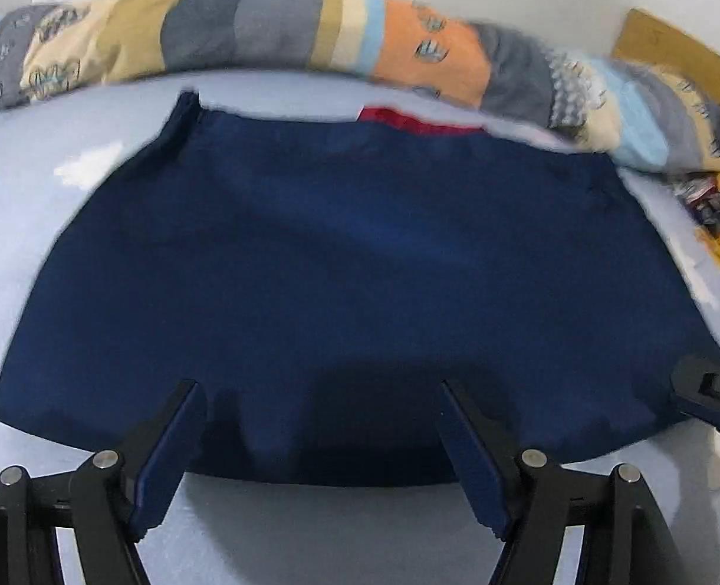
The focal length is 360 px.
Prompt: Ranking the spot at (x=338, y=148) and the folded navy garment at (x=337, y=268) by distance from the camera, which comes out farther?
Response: The spot at (x=338, y=148).

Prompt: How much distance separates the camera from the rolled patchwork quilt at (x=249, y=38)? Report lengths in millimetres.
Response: 389 mm.

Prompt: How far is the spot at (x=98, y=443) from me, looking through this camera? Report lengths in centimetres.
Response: 11.0 cm.

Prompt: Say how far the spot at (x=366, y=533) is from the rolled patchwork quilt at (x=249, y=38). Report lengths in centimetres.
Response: 53.7 cm.

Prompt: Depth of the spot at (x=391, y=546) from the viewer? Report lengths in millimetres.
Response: 116 mm.

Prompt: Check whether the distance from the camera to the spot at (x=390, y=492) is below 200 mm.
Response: Yes.

